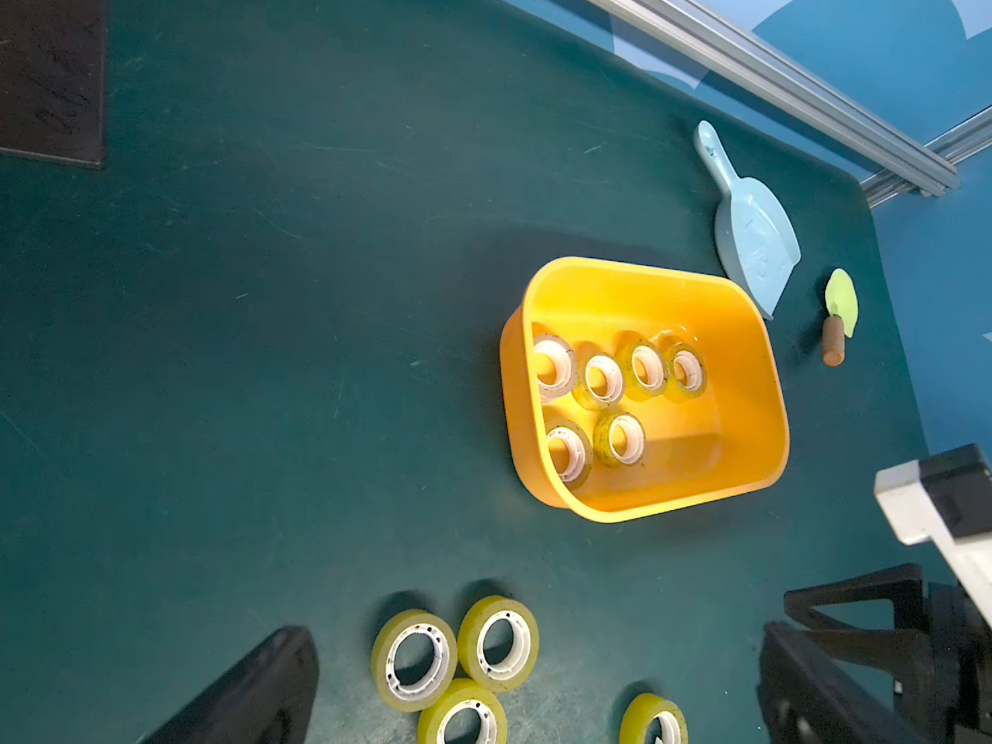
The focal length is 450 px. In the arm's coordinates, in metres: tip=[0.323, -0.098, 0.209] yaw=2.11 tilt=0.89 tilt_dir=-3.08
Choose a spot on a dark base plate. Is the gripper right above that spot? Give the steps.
Dark base plate: pixel (4, 76)
Spot straight below the gripper: (370, 550)
Error right in the picture ≈ -0.196 m
Error up in the picture ≈ 0.218 m
Picture right, in the arm's axes = (cos(yaw), sin(yaw)) = (cos(2.11), sin(2.11)) = (-0.513, 0.858)
Picture up, in the arm's axes = (-sin(yaw), cos(yaw)) = (-0.858, -0.513)
Move = error right × picture right + error up × picture up = -0.196 × (-0.513, 0.858) + 0.218 × (-0.858, -0.513) = (-0.086, -0.280) m
Target = tip + move = (0.323, -0.098) + (-0.086, -0.280) = (0.237, -0.378) m
Distance to move = √((-0.086)² + (-0.280)²) = 0.293 m
Lined up (within 0.02 m)? 0.293 ≥ 0.02, so no
